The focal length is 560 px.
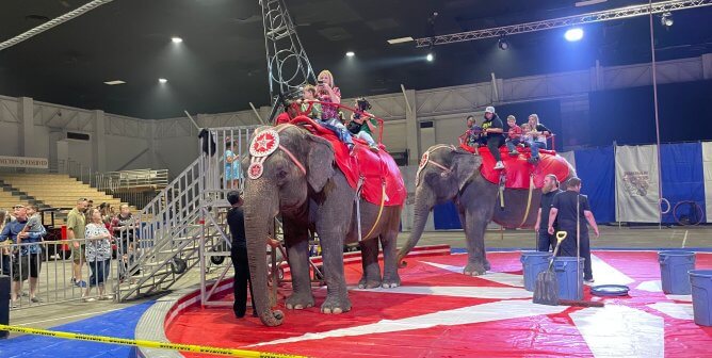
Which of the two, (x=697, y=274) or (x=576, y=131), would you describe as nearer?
(x=697, y=274)

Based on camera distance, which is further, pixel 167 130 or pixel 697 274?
pixel 167 130

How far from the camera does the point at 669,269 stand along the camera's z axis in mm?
6484

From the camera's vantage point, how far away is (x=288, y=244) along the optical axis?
646 centimetres

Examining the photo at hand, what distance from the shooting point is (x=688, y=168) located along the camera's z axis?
18.5 meters

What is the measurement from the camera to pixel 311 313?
20.1ft

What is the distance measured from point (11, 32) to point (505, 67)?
694 inches

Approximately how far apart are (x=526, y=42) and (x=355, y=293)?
50.5 ft

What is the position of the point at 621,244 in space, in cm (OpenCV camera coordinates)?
(608, 150, 1288)

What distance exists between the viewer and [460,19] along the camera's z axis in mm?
17453

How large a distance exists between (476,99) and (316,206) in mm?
20479

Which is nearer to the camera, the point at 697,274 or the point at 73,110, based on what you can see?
the point at 697,274

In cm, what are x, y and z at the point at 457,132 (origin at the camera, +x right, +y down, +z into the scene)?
(471, -214, 2603)

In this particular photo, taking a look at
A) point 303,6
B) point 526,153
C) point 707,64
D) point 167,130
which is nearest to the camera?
point 526,153

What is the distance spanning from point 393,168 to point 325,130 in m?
2.02

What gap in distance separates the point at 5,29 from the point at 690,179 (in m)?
21.7

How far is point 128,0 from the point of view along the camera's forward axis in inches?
565

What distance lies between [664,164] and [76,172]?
88.7 ft

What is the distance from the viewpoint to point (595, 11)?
1661 cm

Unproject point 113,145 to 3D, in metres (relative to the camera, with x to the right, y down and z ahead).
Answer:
(-13.48, -1.87, 31.30)

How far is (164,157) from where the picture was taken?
1305 inches

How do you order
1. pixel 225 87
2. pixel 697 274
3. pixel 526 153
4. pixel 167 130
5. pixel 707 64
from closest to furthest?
pixel 697 274 < pixel 526 153 < pixel 707 64 < pixel 225 87 < pixel 167 130

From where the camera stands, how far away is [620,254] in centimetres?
1107
